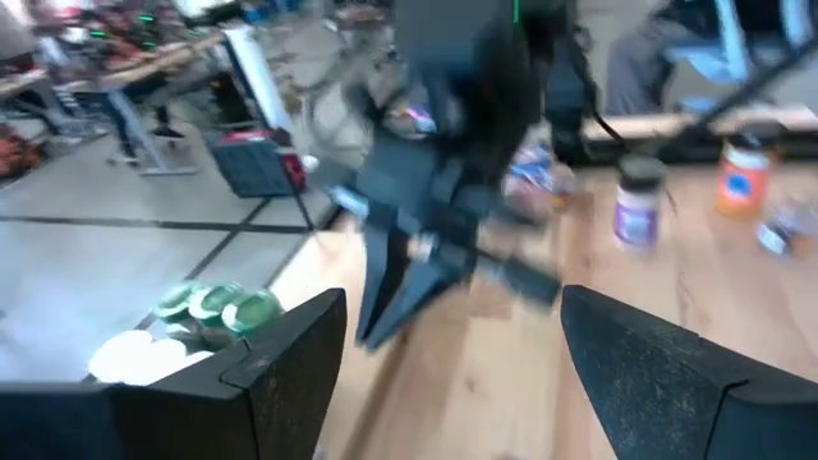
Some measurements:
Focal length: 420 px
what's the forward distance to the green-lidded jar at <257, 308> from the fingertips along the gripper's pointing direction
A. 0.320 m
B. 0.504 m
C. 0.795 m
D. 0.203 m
D. 0.203 m
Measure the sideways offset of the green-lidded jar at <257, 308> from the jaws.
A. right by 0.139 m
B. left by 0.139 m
B. left by 0.139 m
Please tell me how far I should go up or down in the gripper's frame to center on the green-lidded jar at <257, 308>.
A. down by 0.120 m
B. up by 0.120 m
A. down by 0.120 m
